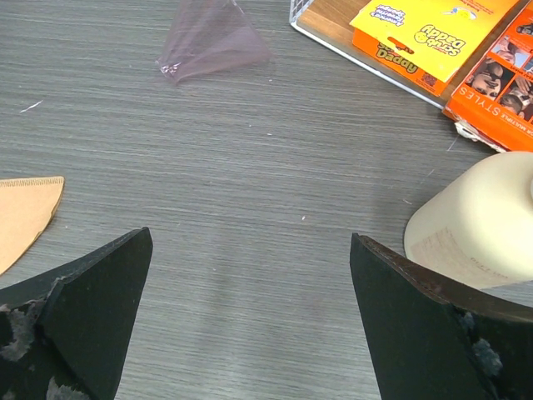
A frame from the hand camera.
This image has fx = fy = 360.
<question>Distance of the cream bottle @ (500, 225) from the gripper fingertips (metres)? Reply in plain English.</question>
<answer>Looks like 0.15 m.</answer>
